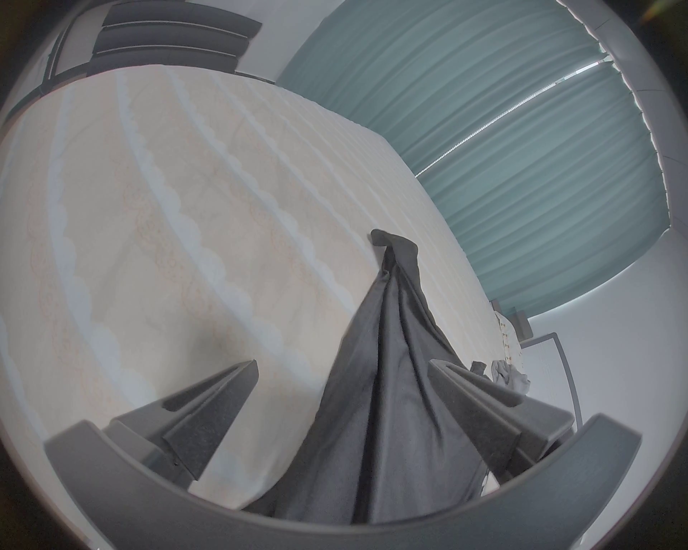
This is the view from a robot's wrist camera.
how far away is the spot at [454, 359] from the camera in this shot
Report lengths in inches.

Depth: 10.7 inches.

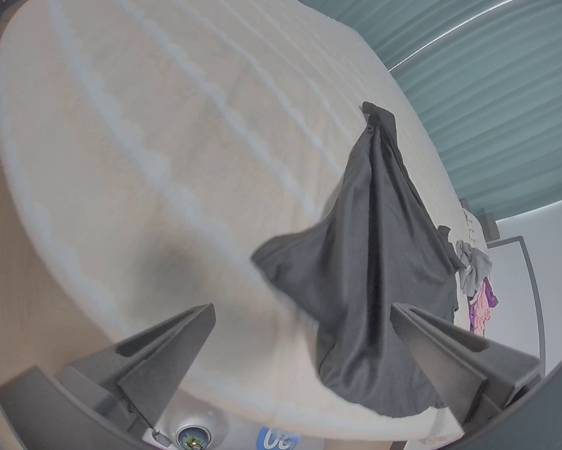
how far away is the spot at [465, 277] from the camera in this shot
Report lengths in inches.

Depth: 18.7 inches.

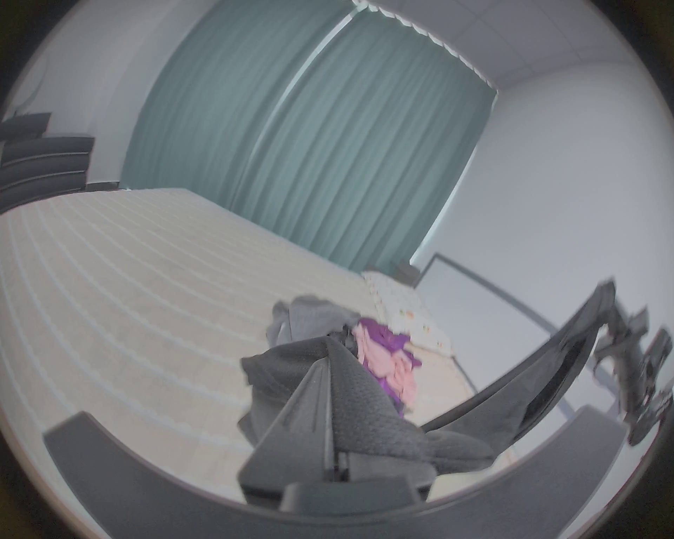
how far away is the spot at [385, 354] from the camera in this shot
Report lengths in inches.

Depth: 18.7 inches.

